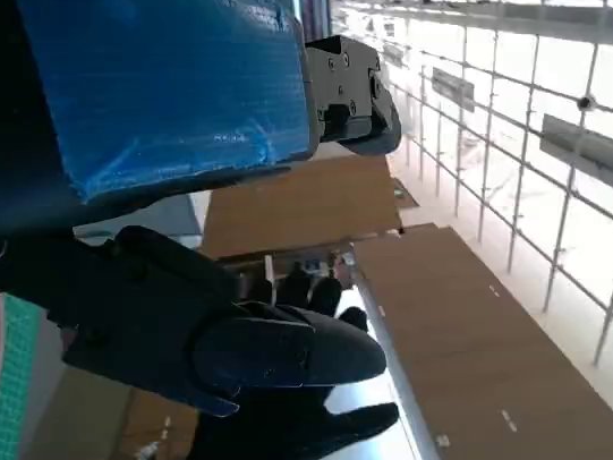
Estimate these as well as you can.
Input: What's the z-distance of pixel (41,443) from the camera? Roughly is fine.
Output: Depth: 66 in.
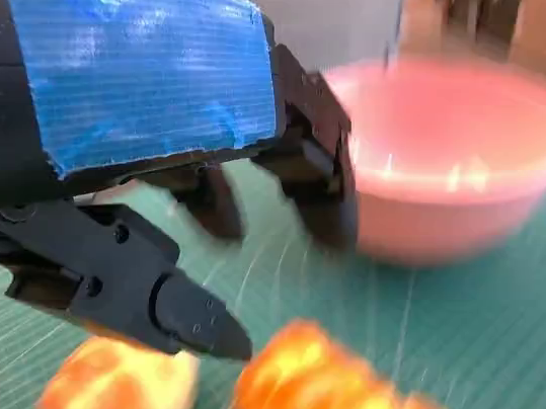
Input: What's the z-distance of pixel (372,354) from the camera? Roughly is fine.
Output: Depth: 9 in.
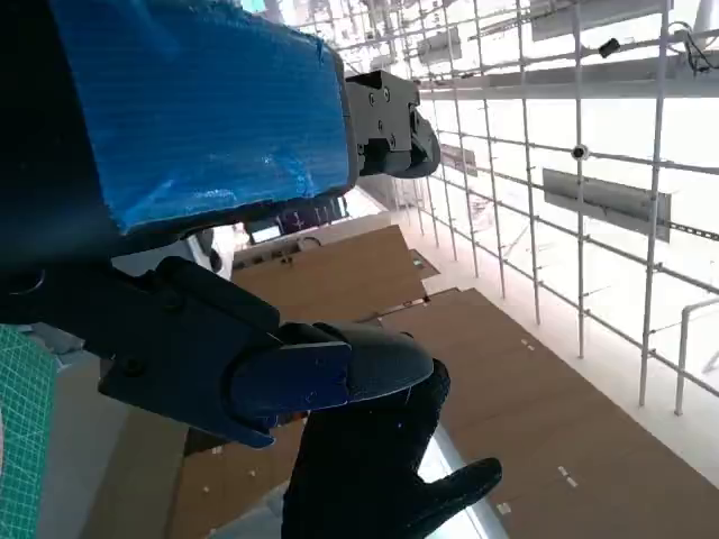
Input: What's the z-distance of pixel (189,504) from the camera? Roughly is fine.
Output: Depth: 90 in.
